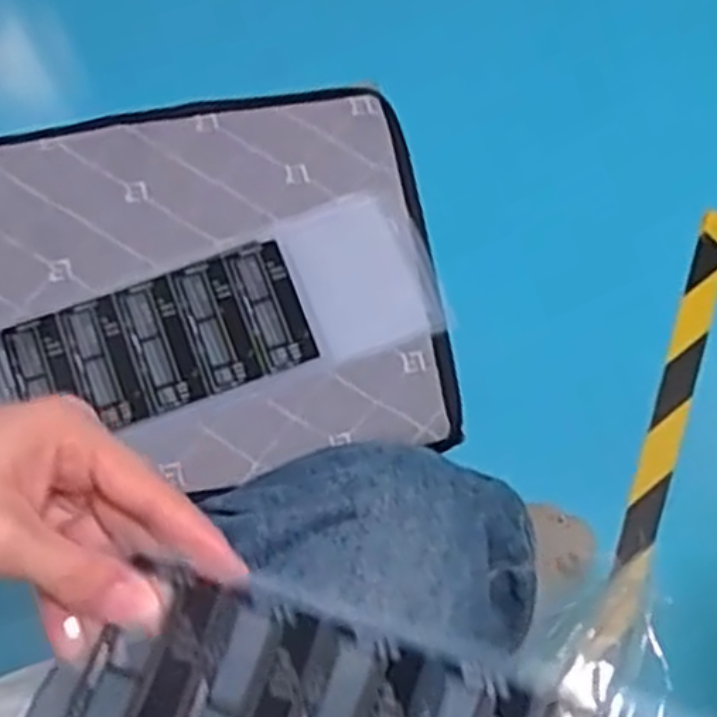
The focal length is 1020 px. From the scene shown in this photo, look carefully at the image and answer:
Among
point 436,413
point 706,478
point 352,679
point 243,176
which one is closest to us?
point 352,679

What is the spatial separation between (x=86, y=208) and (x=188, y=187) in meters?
0.067

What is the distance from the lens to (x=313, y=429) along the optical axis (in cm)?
62.3

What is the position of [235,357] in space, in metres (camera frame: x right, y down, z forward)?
(-0.075, 0.000, 0.648)

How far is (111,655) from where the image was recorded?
340 millimetres

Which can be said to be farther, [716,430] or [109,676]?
[716,430]

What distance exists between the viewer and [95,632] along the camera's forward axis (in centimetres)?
34.2

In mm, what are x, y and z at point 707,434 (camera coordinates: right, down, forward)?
(385, 83, 1085)

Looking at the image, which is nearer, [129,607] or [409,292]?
[129,607]

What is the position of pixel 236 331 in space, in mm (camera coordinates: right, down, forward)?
(-74, -16, 654)

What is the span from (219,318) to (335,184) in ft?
0.405

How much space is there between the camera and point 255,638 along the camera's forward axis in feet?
1.083

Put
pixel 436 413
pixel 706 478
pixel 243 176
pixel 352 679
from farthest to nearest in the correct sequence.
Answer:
pixel 706 478 > pixel 243 176 > pixel 436 413 > pixel 352 679

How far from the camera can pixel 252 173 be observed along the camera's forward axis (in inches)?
27.81

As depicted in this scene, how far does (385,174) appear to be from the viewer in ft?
2.304

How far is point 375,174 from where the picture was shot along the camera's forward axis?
704 mm

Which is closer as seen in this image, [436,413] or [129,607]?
[129,607]

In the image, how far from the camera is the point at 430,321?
0.656 meters

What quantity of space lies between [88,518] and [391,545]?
0.435 ft

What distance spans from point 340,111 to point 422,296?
0.147 metres

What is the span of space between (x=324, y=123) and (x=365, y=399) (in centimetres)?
20.6

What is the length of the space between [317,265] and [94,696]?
0.383 metres

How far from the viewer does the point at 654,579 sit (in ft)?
3.260
